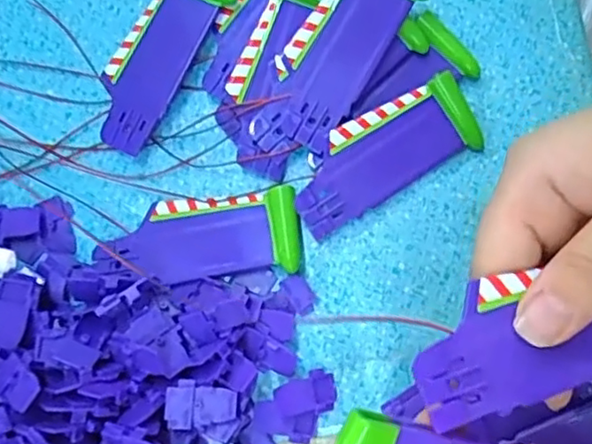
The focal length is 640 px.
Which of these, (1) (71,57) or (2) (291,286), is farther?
(1) (71,57)

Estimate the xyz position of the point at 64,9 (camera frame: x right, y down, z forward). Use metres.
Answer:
(-0.110, -0.102, 0.314)

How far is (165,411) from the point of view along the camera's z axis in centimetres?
25.5

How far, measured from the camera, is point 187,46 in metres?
0.295

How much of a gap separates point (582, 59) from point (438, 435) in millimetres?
200

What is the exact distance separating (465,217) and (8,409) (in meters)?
0.195

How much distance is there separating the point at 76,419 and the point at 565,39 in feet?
0.869

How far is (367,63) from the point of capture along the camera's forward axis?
0.281 m

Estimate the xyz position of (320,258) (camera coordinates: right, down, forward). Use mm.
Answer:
(11, 16, 285)

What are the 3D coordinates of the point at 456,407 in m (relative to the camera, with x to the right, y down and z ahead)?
(0.044, 0.051, 0.175)

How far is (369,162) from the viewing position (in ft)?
0.923

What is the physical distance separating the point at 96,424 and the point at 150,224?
0.279 feet

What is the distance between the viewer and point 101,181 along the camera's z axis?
0.298 m

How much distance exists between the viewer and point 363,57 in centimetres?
28.1

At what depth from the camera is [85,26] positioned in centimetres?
31.1

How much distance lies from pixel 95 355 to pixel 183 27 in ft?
0.488

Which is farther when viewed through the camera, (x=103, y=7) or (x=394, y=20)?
(x=103, y=7)

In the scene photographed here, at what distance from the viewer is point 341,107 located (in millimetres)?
280

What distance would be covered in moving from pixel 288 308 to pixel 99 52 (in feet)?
0.492

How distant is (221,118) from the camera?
293mm
